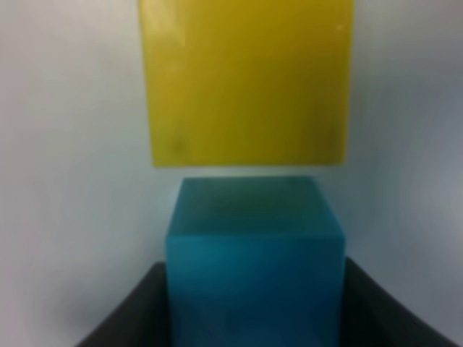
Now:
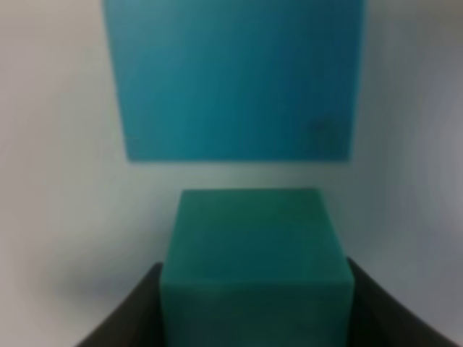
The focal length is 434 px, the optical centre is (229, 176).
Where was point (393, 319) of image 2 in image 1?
on the gripper
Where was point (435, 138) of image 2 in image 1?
[402, 247]
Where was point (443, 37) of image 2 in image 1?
[398, 168]
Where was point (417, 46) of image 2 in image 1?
[377, 176]
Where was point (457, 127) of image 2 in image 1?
[420, 237]
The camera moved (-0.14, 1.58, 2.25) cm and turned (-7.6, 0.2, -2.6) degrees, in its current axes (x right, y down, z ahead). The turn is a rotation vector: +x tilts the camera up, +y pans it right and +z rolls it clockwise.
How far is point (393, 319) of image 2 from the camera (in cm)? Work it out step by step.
In image 1: it moves with the camera, so can't triangulate
Depth by eye ~ 9.4 cm
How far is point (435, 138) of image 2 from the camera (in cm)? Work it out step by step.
In image 1: (402, 247)
Lens distortion: small
Without the rotation = (402, 247) rotated by (7.6, -0.2, 2.6) degrees = (396, 196)
Disparity in y = 196 - 138 = 58 px
Pixels from centre = 196 - 176 = 20 px
Depth = (focal length * move down - pixels from centre * move ahead) / disparity = (434 * 1.58 - 20 * 2.25) / 58 = (685.72 - 45) / 58 = 640.72 / 58 = 11.0 cm
